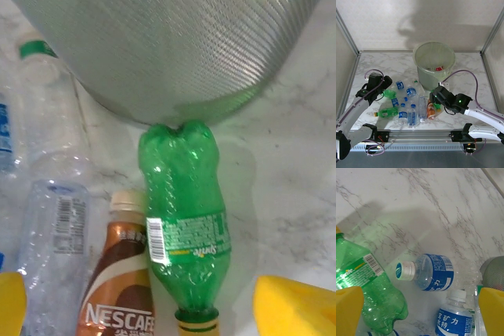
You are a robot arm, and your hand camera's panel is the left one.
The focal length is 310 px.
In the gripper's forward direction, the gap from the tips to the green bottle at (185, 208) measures 11.2cm.
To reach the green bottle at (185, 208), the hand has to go right.
